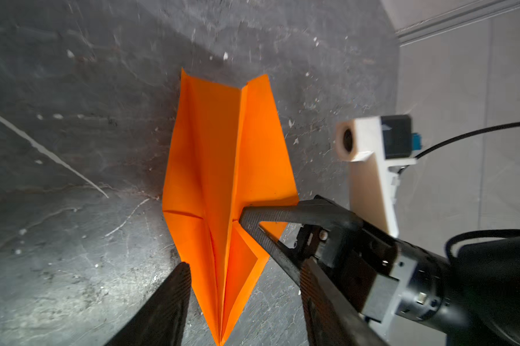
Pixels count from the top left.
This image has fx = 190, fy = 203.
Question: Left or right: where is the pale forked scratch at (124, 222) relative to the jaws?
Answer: Left.

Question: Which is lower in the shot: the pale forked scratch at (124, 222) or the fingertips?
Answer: The fingertips.

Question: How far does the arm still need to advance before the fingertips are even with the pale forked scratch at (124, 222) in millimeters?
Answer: 41 millimeters.

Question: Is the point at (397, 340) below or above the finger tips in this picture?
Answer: Below.

